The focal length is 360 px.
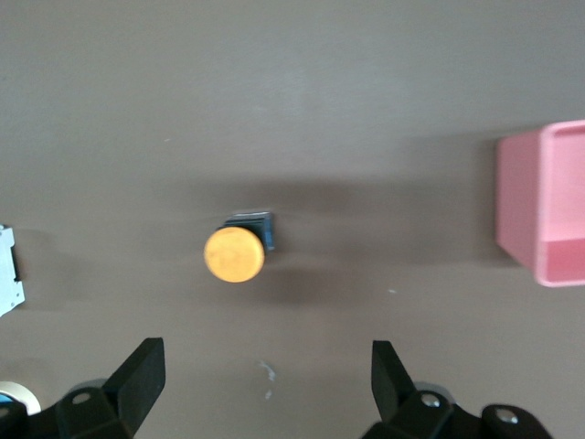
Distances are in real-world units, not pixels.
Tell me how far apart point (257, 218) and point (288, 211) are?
0.033m

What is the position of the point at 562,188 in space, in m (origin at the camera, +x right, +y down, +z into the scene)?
(0.225, -0.027, 0.294)

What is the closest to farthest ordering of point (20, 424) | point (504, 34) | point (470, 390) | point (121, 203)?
point (20, 424), point (504, 34), point (121, 203), point (470, 390)

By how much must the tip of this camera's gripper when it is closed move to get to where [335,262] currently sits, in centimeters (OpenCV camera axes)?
(4.8, -2.3, 15.5)

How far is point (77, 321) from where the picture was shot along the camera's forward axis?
0.344m

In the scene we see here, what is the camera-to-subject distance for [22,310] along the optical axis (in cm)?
34.5

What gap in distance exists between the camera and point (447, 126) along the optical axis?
0.950ft

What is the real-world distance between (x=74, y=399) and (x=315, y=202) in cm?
23.3

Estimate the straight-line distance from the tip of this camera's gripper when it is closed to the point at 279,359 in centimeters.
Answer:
19.4

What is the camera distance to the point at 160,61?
28.9 centimetres

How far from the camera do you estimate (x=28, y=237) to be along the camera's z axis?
1.076ft

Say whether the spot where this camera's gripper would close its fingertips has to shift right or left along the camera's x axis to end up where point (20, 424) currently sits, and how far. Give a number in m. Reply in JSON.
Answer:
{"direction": "left", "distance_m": 0.063}

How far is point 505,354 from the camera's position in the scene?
0.330m

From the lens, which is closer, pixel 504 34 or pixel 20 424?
pixel 20 424

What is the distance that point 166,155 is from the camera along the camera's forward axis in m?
0.306

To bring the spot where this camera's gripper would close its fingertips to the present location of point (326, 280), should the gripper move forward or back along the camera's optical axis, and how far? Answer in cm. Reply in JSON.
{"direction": "forward", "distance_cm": 15.9}

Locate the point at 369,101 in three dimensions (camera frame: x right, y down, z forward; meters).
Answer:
(0.061, -0.097, 0.288)

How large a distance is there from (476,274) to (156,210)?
29.3 cm

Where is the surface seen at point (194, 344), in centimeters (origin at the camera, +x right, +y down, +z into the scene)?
(-9.8, 12.0, 34.3)

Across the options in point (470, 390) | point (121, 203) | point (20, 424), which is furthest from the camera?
point (470, 390)

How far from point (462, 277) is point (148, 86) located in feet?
1.045

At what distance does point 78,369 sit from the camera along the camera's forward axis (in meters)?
0.356

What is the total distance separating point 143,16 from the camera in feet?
0.927

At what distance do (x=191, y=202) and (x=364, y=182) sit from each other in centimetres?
15.2

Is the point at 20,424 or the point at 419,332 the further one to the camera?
the point at 419,332

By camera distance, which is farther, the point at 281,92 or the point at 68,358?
the point at 68,358

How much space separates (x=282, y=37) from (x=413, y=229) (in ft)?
0.634
